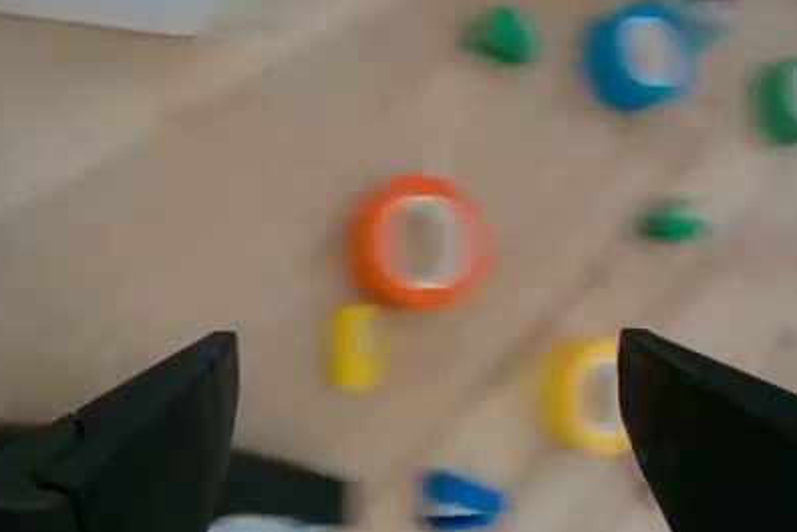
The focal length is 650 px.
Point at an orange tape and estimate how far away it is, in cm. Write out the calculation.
Pixel: (427, 194)
Edges: (421, 176), (421, 307)
Size in pixels = 307 - 176 = 131 px
Actual size ≈ 6.0 cm
Distance from the camera = focal length · actual size / size in pixels = 650 · 6.0 / 131 = 29.8 cm
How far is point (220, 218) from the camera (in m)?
0.282
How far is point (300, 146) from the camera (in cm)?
30.3
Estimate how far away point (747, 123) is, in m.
0.462
